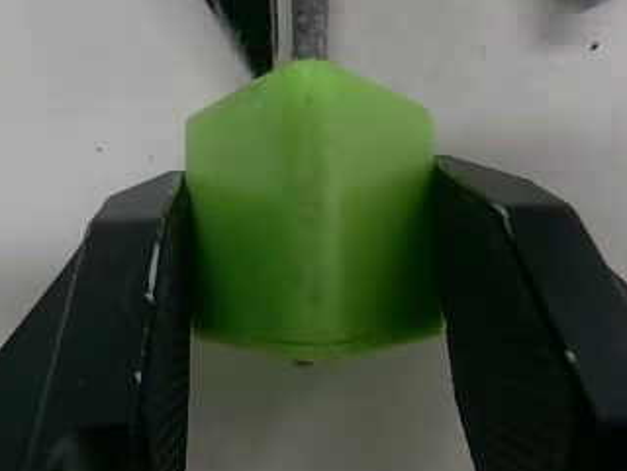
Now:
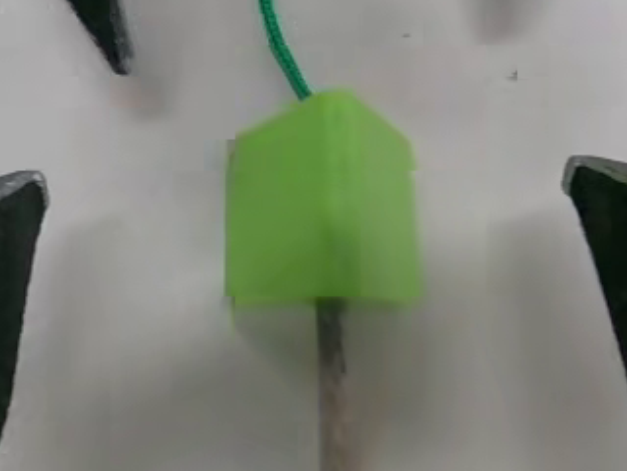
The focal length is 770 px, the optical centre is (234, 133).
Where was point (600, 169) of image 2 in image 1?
on the gripper
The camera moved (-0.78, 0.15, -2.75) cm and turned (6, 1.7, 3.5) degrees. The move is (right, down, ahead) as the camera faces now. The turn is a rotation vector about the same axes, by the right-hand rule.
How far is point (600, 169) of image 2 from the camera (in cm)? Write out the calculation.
Same point in image 1: it moves with the camera, so can't triangulate
Depth by eye ≈ 9.4 cm
